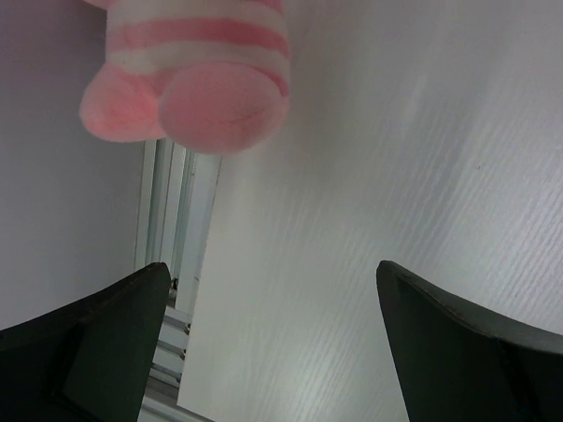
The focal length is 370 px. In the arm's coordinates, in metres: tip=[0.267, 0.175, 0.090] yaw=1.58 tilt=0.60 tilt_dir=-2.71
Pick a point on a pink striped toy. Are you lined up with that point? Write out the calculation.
Pink striped toy: pixel (190, 75)
Spot straight below the gripper: (305, 217)
Gap right in the picture ~ -0.031 m
Gap up in the picture ~ 0.075 m
Picture right, in the arm's axes = (cos(yaw), sin(yaw)) = (cos(1.58), sin(1.58)) = (-0.009, 1.000)
Picture up, in the arm's axes = (-sin(yaw), cos(yaw)) = (-1.000, -0.009)
Move = gap right * picture right + gap up * picture up = -0.031 * (-0.009, 1.000) + 0.075 * (-1.000, -0.009) = (-0.075, -0.032) m
New position = tip + move = (0.267, 0.175) + (-0.075, -0.032) = (0.192, 0.143) m
Distance to move = sqrt((-0.075)**2 + (-0.032)**2) = 0.082 m
Lined up (within 0.02 m)? 0.082 >= 0.02, so no
